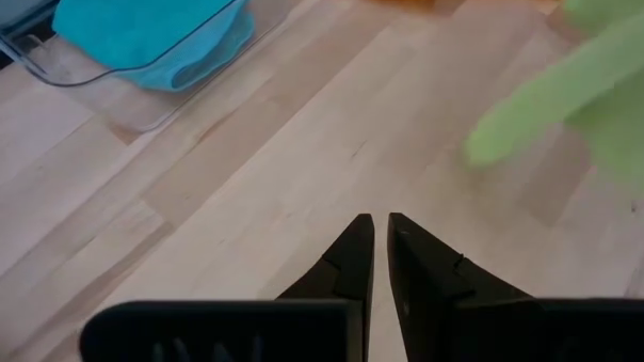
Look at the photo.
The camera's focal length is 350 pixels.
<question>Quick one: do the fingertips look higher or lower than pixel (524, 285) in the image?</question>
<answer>higher</answer>
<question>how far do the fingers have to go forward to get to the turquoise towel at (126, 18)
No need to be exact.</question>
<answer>roughly 0.28 m</answer>
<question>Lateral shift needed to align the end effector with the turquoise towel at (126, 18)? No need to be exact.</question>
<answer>left 0.23 m</answer>
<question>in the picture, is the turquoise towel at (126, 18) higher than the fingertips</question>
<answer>yes</answer>
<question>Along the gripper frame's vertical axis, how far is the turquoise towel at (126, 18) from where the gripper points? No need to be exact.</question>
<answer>up 0.08 m</answer>
